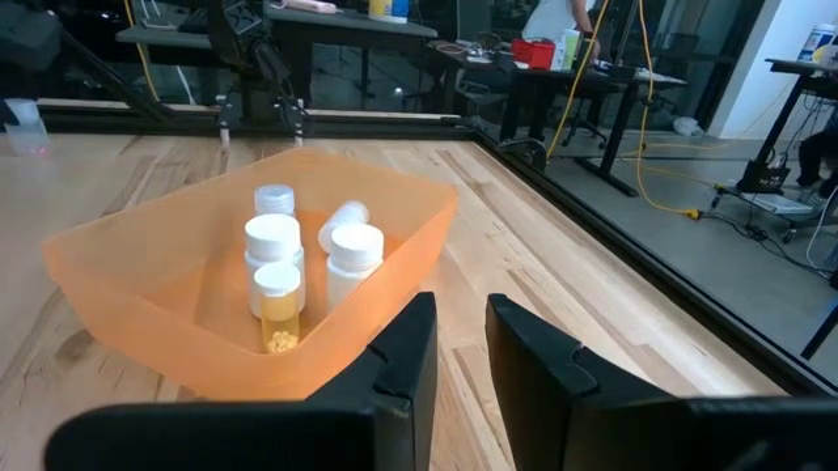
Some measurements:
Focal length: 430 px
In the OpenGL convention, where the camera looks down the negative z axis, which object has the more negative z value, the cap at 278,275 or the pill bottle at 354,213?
the pill bottle
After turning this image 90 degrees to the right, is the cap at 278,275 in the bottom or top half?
top
